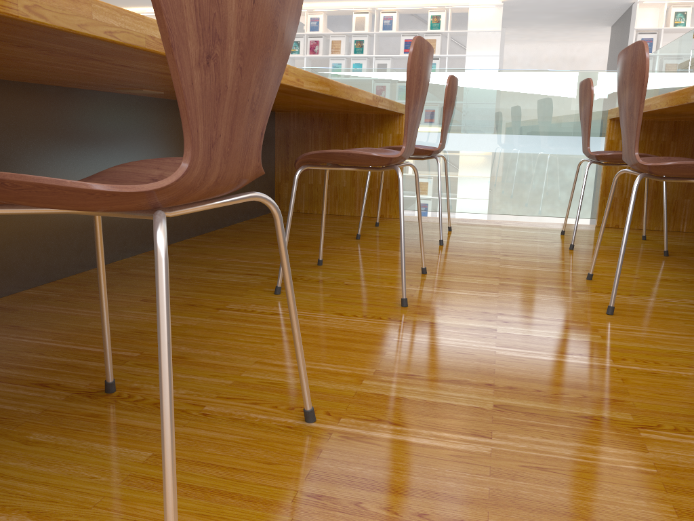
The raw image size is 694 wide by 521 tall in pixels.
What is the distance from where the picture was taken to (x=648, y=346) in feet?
4.40

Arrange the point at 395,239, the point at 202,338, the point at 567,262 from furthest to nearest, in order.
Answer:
the point at 395,239, the point at 567,262, the point at 202,338

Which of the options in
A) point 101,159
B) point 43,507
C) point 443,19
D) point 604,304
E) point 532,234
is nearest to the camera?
point 43,507

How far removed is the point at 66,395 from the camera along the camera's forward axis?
102 cm

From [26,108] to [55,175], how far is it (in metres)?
0.21

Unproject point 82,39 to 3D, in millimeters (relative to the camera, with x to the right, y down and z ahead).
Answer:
(-350, -292, 795)

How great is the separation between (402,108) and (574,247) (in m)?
1.13

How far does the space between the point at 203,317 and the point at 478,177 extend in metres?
2.21

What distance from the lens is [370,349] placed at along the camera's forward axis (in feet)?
4.19

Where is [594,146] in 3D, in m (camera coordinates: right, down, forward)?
(1.30, -0.60, 3.16)

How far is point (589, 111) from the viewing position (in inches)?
95.7

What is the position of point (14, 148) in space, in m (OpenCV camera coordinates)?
(-0.88, -0.30, 1.58)

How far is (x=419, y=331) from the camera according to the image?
1.40 meters

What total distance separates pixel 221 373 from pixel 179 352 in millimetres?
149

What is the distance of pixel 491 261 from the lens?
87.3 inches

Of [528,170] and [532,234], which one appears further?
[528,170]

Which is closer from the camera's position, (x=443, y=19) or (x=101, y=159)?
(x=101, y=159)

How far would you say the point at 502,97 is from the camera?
3191 mm

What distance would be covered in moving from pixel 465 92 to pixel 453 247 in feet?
3.73

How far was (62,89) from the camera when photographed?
174 cm

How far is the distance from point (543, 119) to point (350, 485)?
2.81 m

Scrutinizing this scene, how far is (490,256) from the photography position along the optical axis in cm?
231

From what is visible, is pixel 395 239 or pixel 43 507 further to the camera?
pixel 395 239
